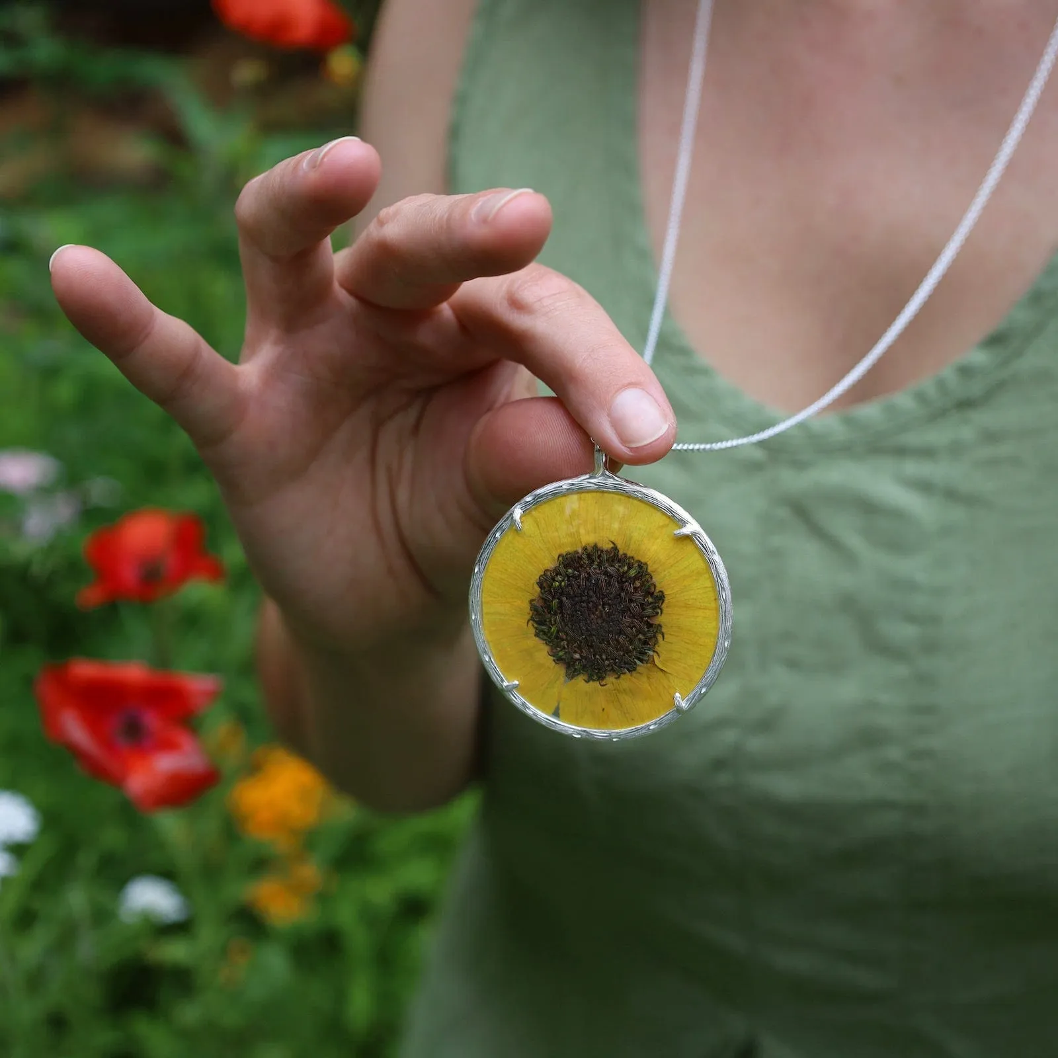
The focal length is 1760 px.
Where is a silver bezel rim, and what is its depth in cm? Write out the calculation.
Pixel: (686, 529)
Endpoints: (546, 485), (666, 724)
Apparent span = √((666 − 546)² + (724 − 485)²) = 267 px
Physical span ≈ 3.8 cm
Depth = focal length × physical span ÷ apparent span = 1760 × 3.8 ÷ 267 = 25.0 cm
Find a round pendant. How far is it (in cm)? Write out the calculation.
Pixel: (601, 606)
Endpoints: (527, 496), (675, 719)
Apparent span = √((675 − 527)² + (719 − 496)²) = 268 px
Physical span ≈ 3.9 cm
Depth = focal length × physical span ÷ apparent span = 1760 × 3.9 ÷ 268 = 25.6 cm
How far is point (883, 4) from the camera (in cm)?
29.4
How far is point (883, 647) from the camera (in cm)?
27.8
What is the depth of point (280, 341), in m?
0.261
